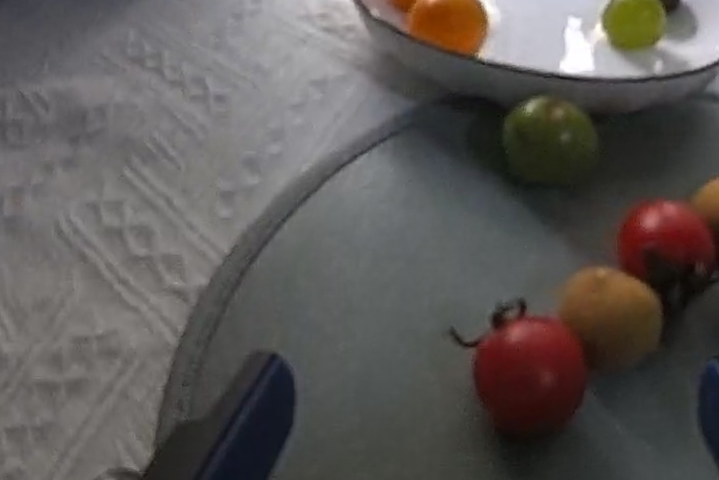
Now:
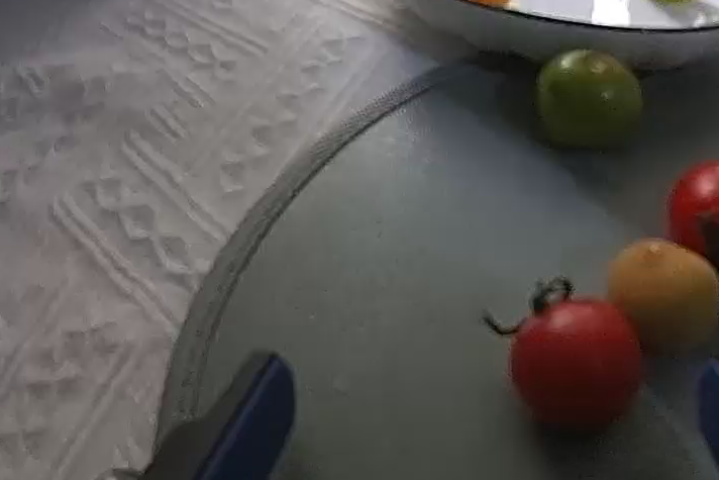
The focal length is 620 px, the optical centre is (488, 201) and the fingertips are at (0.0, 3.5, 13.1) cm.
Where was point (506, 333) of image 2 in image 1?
[468, 345]
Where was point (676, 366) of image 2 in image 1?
[622, 379]
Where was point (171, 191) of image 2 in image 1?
[170, 213]
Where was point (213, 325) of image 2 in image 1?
[209, 336]
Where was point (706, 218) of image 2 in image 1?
[649, 249]
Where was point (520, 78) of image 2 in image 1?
[489, 119]
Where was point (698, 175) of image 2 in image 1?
[645, 211]
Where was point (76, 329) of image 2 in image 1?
[82, 335]
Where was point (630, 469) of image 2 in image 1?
[580, 472]
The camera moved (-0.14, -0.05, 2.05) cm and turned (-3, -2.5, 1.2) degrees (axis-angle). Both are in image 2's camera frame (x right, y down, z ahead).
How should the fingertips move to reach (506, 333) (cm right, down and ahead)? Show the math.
Match in image 1: (468, 345)
Lens distortion: too large to triangulate
Depth by eye: about 14.6 cm
Right of the camera = (x - centre x) * depth / focal length = (506 - 488) * 14.6 / 620 = 0.4 cm
Down from the camera = (y - centre y) * depth / focal length = (333 - 201) * 14.6 / 620 = 3.1 cm
Offset = (right, down, depth) - fingertips = (0.4, 3.1, 14.6) - (0.0, 3.5, 13.1) = (0.4, -0.4, 1.5) cm
Between the fingers? no
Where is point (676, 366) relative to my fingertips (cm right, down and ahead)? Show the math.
Match in image 1: (622, 379)
Lens distortion: too large to triangulate
Depth by eye: about 14.2 cm
Right of the camera: about 4.6 cm
Down from the camera: about 4.0 cm
Offset = (right, down, depth) - fingertips = (4.6, 4.0, 14.2) - (0.0, 3.5, 13.1) = (4.6, 0.5, 1.1) cm
Between the fingers? maybe
